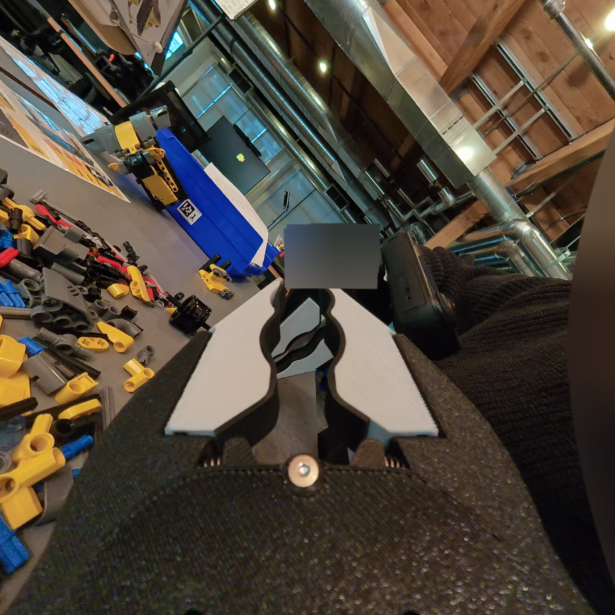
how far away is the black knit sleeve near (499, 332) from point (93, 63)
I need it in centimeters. approx 281.0 cm
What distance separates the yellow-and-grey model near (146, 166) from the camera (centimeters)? It's 33.9 cm away.
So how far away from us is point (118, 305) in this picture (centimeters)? Close to 18.4 cm.
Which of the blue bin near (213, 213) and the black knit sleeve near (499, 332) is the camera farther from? It's the blue bin.
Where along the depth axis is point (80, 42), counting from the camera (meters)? I'd say 2.578 m.
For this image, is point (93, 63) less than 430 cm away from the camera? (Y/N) Y
